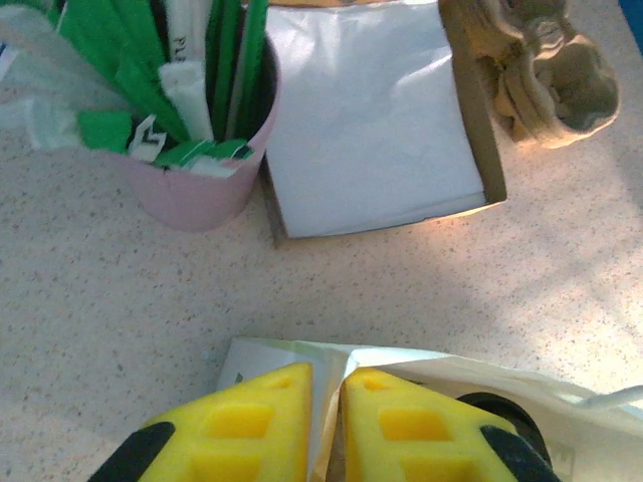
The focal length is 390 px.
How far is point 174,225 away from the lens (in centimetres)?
31.7

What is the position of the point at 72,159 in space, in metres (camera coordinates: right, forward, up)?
(-0.205, 0.319, 0.067)

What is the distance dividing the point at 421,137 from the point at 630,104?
0.339 metres

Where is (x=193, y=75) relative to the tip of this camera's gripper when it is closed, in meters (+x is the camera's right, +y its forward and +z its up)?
(-0.047, 0.046, 0.093)

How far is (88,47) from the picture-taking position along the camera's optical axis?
0.128 meters

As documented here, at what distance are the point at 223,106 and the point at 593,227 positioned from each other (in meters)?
0.437

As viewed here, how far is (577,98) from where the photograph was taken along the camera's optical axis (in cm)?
41.3

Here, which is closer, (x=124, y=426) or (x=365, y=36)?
(x=124, y=426)

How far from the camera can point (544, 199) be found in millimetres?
438

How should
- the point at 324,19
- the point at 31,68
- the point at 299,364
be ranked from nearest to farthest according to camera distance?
the point at 299,364
the point at 31,68
the point at 324,19

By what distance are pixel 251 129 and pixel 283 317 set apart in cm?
16.9

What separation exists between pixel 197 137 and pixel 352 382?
13.2 centimetres

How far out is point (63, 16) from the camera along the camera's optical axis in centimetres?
11.6

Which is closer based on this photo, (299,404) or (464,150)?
(299,404)

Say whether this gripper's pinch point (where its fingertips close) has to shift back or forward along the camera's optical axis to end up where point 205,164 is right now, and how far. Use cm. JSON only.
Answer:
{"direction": "forward", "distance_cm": 4.1}

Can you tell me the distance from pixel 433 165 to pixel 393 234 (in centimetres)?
7.6

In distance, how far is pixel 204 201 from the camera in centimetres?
24.9

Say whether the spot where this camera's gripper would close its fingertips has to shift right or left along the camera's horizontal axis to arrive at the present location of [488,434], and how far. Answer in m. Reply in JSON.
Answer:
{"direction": "right", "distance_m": 0.025}

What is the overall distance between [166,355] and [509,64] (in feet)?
1.376

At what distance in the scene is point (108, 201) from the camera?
1.052 feet

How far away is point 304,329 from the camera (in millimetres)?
344

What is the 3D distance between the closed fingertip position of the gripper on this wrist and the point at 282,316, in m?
0.253

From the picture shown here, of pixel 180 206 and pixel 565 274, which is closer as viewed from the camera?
pixel 180 206

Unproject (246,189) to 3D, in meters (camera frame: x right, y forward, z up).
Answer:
(-0.055, 0.286, 0.037)

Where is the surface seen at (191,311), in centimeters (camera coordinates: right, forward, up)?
(-10.8, 32.3, -5.9)

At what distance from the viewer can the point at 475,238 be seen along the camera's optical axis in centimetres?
40.6

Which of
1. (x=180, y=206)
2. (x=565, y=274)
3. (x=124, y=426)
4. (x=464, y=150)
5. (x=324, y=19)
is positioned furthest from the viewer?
(x=565, y=274)
